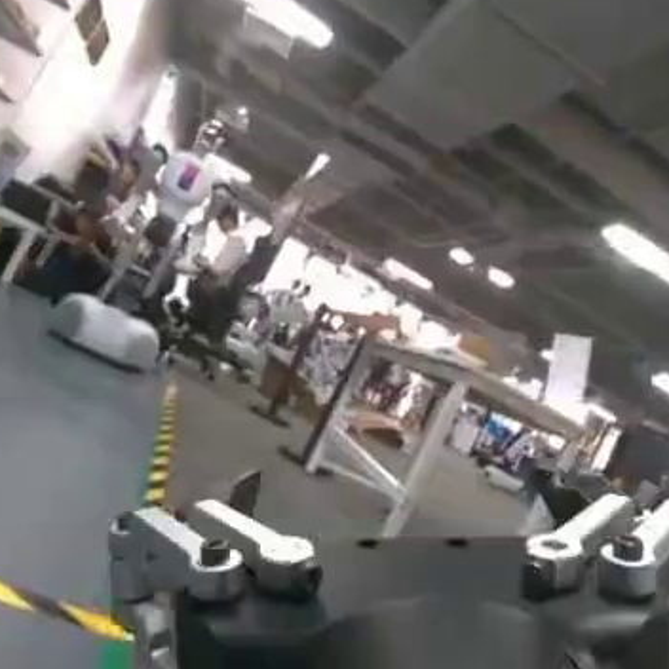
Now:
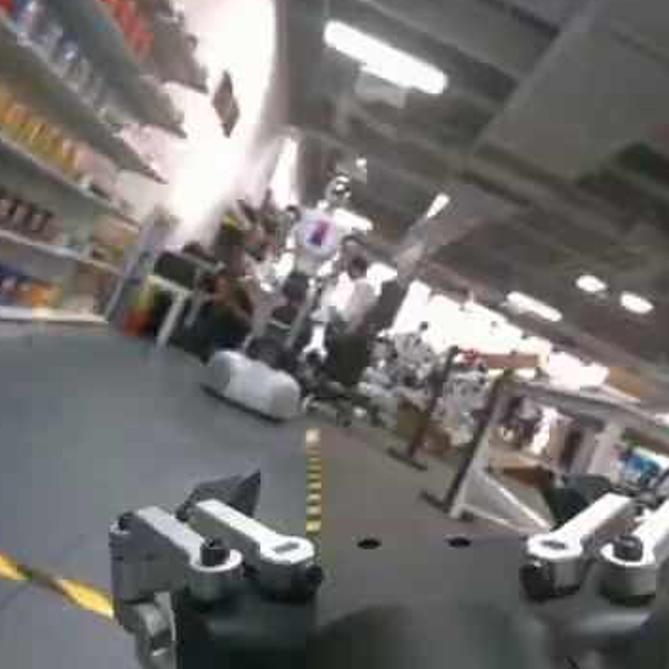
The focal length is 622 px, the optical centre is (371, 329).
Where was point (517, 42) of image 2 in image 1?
[404, 5]
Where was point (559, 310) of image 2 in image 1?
[431, 279]
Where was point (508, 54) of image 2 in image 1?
[395, 16]
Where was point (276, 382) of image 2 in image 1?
[133, 331]
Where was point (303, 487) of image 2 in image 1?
[154, 438]
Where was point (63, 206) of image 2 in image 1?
out of view
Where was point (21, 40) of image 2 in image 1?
out of view
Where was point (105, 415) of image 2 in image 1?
out of view
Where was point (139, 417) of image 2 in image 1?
out of view
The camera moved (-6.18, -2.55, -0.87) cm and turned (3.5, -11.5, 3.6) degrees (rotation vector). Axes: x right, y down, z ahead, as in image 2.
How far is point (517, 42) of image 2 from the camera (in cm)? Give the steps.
Same point in image 1: (404, 5)
Lens distortion: small
With the camera's turn undone = (404, 5) rotated by (-3.5, 11.5, -3.6) degrees = (510, 38)
Parallax in x = 510 - 517 = -7 px, too small to triangulate
Depth by eye ≈ 518.9 cm
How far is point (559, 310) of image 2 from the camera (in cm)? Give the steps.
Same point in image 1: (431, 279)
Lens distortion: small
With the camera's turn undone = (431, 279) rotated by (-3.5, 11.5, -3.6) degrees = (559, 308)
Parallax in y = 308 - 310 = -2 px, too small to triangulate
Depth by eye ≈ 874.5 cm
